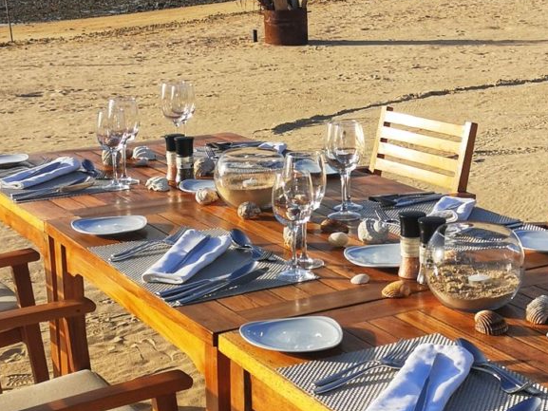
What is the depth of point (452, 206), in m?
3.092
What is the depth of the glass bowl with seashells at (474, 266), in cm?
235.5
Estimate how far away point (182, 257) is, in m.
2.697
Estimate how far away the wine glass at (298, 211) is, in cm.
263.3
